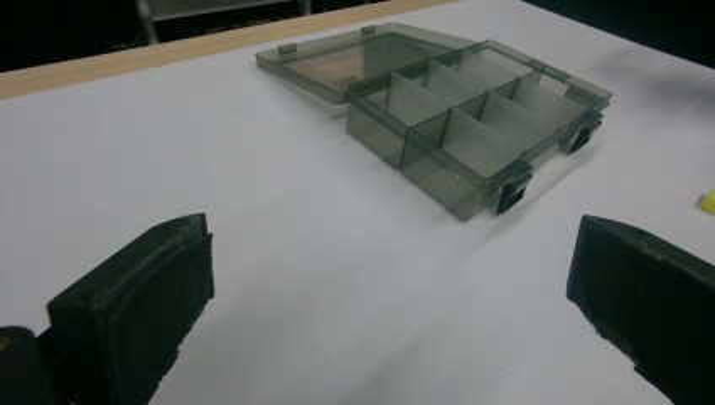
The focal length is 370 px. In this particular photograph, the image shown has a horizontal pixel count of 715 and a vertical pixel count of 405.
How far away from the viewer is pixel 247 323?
189mm

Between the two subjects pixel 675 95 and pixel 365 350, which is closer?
pixel 365 350

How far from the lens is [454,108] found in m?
0.270

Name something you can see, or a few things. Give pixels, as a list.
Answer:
- box (478,118)

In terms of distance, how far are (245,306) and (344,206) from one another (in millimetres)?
92

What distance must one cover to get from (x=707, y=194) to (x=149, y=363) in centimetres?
40.8

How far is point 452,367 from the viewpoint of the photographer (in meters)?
0.185

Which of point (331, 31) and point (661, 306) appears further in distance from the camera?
point (331, 31)

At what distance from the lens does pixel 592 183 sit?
0.299m

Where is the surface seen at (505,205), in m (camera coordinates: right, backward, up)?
(0.099, -0.246, -0.002)

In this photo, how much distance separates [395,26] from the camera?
1.512 ft

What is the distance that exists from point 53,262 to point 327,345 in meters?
0.160

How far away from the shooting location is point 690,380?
0.209 ft

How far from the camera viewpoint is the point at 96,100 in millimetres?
306

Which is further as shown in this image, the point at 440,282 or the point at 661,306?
the point at 440,282

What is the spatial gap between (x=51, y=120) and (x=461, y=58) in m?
0.356

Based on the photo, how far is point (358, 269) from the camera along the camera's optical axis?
0.218 metres

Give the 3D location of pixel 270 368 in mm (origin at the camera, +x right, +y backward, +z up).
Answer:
(-42, -175, -80)
